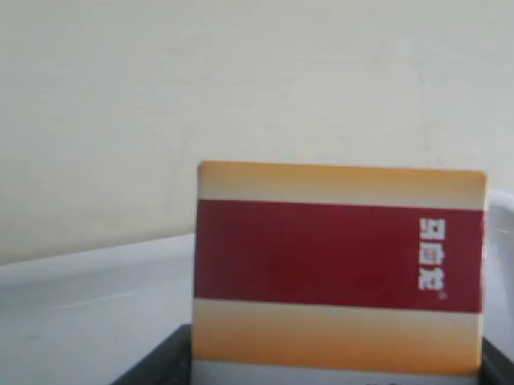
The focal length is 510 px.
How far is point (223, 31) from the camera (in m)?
0.202
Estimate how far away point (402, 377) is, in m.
0.098
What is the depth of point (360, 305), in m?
0.098
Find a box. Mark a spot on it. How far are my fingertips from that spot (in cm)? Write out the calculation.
Where the fingertips would meet: pixel (335, 363), depth ≈ 12.0 cm
Box: pixel (337, 288), depth ≈ 9.9 cm
Ahead = object depth − fingertip depth = 9.9 − 12.0 = -2.1 cm
Right of the fingertips ≈ 0.0 cm
Down from the fingertips ≈ -2.0 cm
Total distance = √(ahead² + right² + down²) = √((-2.1)² + 0.0² + (-2.0)²) = 2.9 cm
